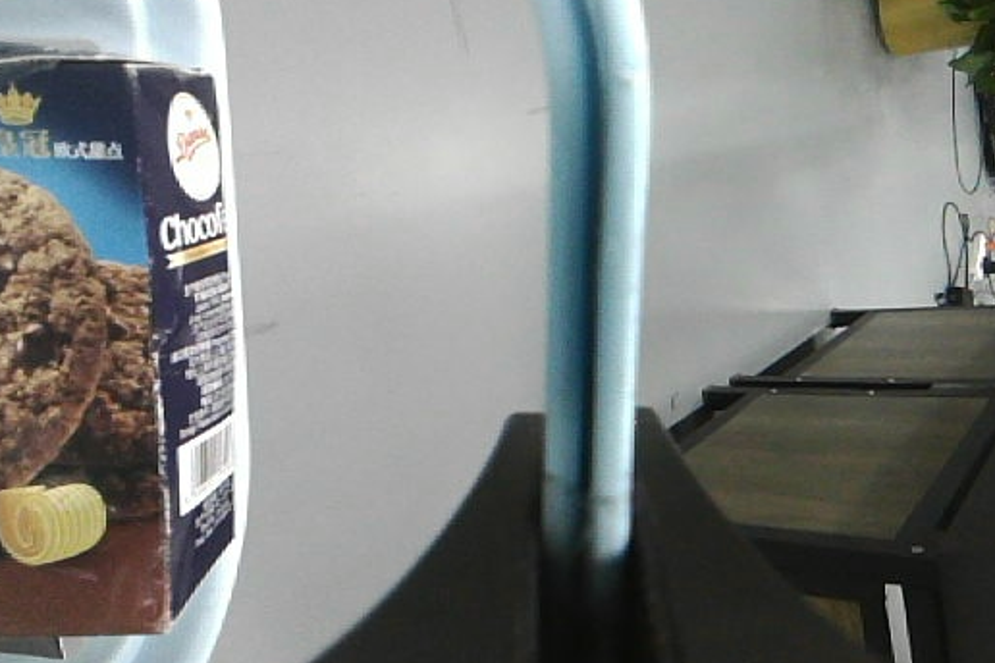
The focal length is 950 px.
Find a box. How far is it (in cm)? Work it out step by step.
Position in the image: (108, 278)
Edges: (110, 58), (110, 633)
Span in pixels = 633 - 58 = 575 px
Real span ≈ 11.6 cm
Distance from the camera = focal length × real span / span in pixels = 950 × 11.6 / 575 = 19.2 cm
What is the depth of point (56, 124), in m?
0.186
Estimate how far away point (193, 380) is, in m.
0.205
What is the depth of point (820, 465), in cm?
149.7
